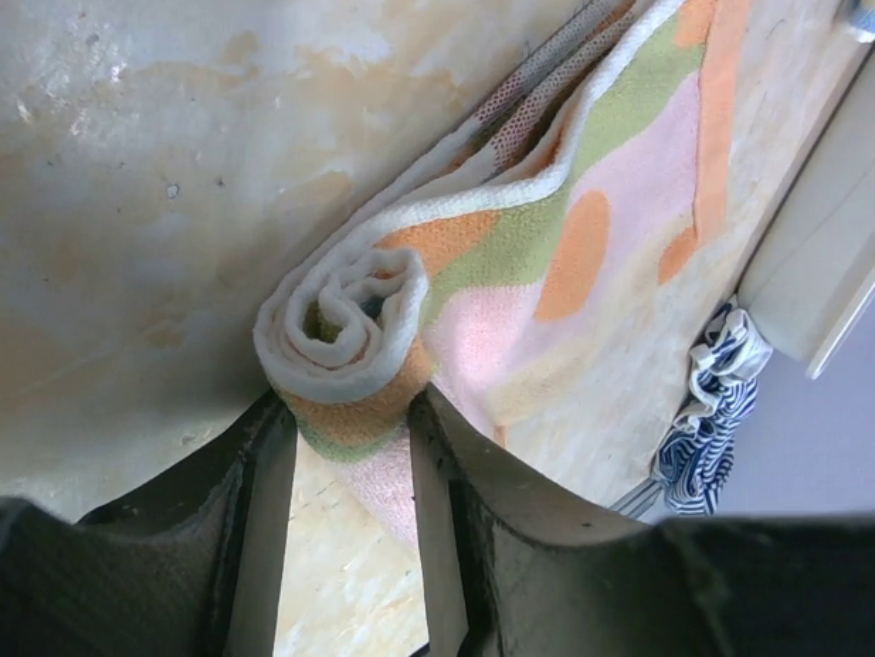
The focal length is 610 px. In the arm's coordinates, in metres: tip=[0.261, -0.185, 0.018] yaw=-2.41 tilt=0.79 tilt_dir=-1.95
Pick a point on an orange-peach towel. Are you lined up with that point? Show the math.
Orange-peach towel: at (589, 217)
Where the gripper would land if it went straight down: (349, 395)
Gap right in the picture: about 0.104 m
Gap up in the picture: about 0.018 m
Picture right, in the arm's axes = (cos(yaw), sin(yaw)) = (cos(-2.41), sin(-2.41)) = (-0.744, -0.668)
Picture up, in the arm's axes = (-sin(yaw), cos(yaw)) = (0.668, -0.744)
Move = gap right * picture right + gap up * picture up = 0.104 * (-0.744, -0.668) + 0.018 * (0.668, -0.744) = (-0.065, -0.083) m
Target = tip + move = (0.261, -0.185) + (-0.065, -0.083) = (0.196, -0.268) m
Distance to move = sqrt((-0.065)^2 + (-0.083)^2) = 0.105 m
Lined up (within 0.02 m)? 0.105 >= 0.02, so no
